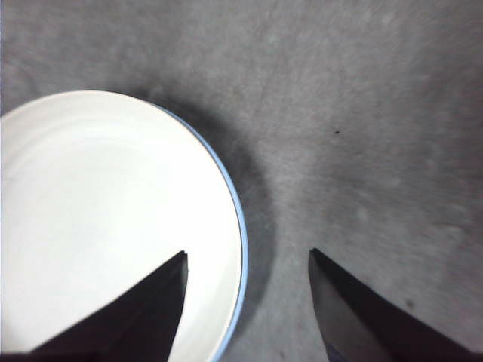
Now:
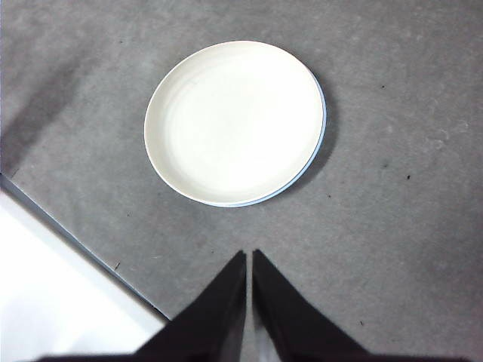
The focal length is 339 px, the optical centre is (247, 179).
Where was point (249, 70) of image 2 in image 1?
[102, 134]
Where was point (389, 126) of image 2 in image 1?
[360, 208]
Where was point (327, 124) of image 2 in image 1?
[254, 216]
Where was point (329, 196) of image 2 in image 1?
[282, 356]
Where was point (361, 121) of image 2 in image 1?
[310, 204]
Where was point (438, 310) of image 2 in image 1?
out of view
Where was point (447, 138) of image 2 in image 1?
[466, 221]
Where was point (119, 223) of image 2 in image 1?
out of view
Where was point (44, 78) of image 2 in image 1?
out of view
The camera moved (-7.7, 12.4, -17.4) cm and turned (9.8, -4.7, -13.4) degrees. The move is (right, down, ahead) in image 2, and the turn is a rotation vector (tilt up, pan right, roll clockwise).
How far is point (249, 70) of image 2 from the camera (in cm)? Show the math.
In image 1: (102, 134)
Lens distortion: small
Without the rotation = (102, 134) rotated by (-9.8, 4.7, 13.4) degrees = (143, 164)
Shift in x = 143 − 249 = -106 px
Pixels from centre = 143 − 247 = -104 px
Depth = (focal length × move right − pixels from centre × move ahead) / shift = (339 × (-7.7) − (-104) × (-17.4)) / (-106) = (-2610.3 − 1809.6) / (-106) = -4419.9 / (-106) = 41.7 cm
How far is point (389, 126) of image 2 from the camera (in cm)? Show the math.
In image 1: (360, 208)
Lens distortion: small
Without the rotation = (360, 208) rotated by (-9.8, 4.7, 13.4) degrees = (379, 300)
Shift in y = 300 − 126 = 174 px
Pixels from centre = 300 − 179 = 121 px
Depth = (focal length × move down − pixels from centre × move ahead) / shift = (339 × 12.4 − 121 × (-17.4)) / 174 = (4203.6 − (-2105.4)) / 174 = 6309 / 174 = 36.3 cm
